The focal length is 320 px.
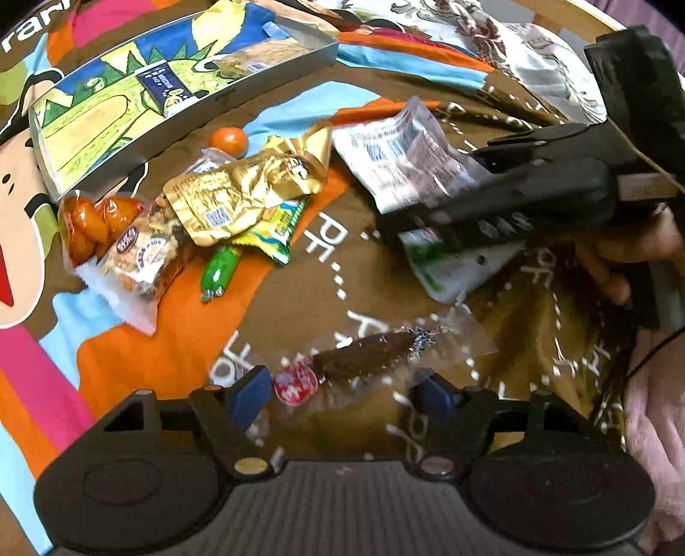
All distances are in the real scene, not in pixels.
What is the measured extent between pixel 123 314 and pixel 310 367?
0.107 m

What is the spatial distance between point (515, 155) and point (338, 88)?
7.44 inches

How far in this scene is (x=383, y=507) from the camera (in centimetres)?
4.7

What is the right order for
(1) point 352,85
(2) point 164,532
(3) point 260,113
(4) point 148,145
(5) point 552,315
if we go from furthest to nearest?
(1) point 352,85 → (3) point 260,113 → (4) point 148,145 → (5) point 552,315 → (2) point 164,532

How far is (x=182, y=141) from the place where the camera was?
0.777 feet

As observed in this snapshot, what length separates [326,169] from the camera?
18.3 centimetres

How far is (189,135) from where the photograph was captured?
239mm

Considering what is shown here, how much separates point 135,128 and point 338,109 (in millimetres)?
205

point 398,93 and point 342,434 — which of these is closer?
point 342,434

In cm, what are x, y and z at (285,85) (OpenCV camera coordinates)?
(-6.2, -22.3, 27.6)

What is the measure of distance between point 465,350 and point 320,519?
14.0cm

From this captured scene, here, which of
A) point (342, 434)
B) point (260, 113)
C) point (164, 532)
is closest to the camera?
point (164, 532)

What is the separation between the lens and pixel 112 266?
13.9 centimetres

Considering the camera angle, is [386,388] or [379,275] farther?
[379,275]

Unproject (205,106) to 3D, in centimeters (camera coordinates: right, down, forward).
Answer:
(-12.5, -17.1, 22.8)

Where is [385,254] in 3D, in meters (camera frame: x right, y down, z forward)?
(0.026, -0.027, 0.197)

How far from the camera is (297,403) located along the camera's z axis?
14.9cm

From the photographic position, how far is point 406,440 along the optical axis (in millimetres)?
131

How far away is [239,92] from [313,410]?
281 millimetres

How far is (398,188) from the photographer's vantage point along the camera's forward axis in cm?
20.0

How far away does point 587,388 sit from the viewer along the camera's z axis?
17.1 centimetres

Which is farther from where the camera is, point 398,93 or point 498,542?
point 398,93

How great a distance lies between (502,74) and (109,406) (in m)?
0.438
